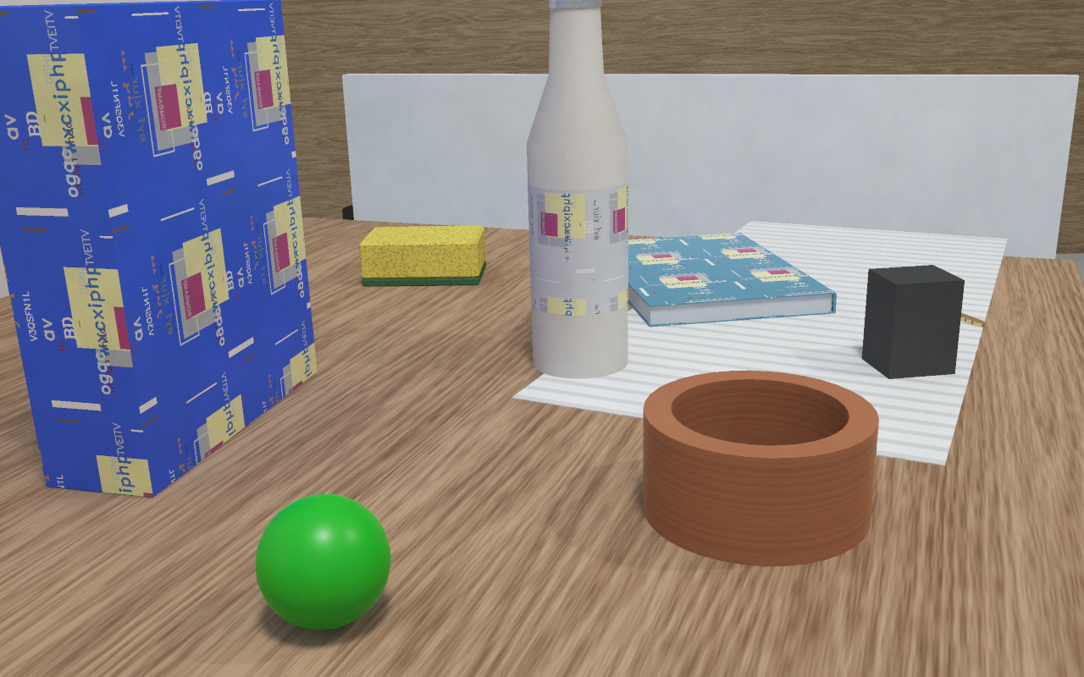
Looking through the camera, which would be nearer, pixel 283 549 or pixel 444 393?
pixel 283 549

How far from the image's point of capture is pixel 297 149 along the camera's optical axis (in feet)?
13.837

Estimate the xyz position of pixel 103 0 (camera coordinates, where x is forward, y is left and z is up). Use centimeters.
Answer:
(92.3, 38.5, 29.7)

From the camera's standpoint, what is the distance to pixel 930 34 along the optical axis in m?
4.023

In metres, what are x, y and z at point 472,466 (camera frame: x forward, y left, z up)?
(0.522, 0.035, -0.064)

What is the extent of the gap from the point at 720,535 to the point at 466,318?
1.214 ft

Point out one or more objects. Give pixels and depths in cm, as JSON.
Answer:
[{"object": "sponge", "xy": [423, 255], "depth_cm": 84.1}, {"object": "bottle", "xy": [577, 206], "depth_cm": 60.2}]

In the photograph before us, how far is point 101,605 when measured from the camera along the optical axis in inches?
16.15

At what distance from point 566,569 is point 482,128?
93.6 centimetres

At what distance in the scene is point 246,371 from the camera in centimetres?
57.5

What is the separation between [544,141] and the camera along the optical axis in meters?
0.599

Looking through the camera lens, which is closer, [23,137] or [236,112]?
[23,137]

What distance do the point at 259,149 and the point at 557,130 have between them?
165 millimetres

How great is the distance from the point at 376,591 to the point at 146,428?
0.565 feet

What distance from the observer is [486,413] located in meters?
0.588

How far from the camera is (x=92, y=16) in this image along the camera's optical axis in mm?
438

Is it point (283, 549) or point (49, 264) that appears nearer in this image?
point (283, 549)

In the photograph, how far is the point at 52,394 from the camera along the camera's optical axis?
493mm
